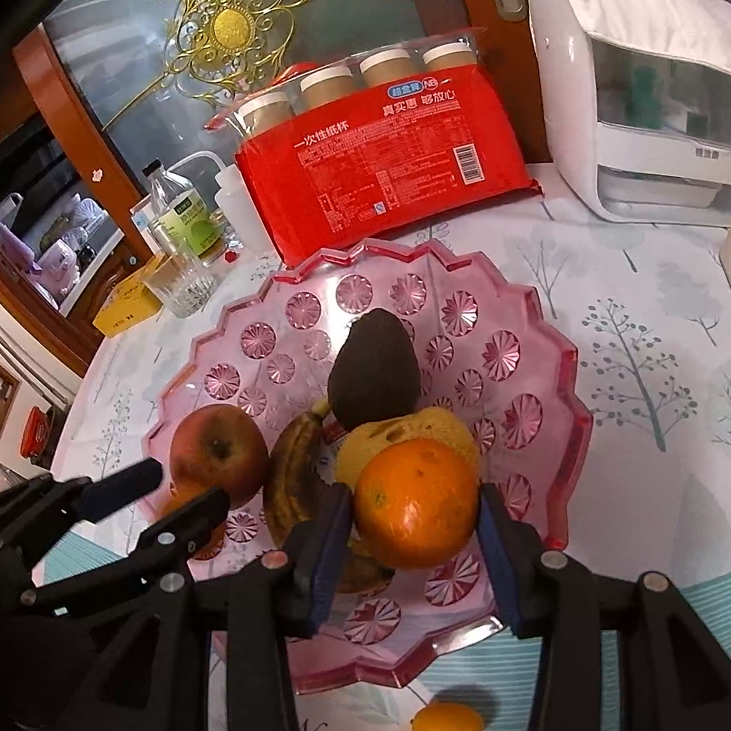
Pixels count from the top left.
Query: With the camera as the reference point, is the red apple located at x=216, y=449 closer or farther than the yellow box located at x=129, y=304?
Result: Closer
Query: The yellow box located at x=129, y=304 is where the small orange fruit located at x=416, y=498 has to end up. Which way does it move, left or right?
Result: Left
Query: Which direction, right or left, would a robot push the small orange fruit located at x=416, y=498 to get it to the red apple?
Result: Left
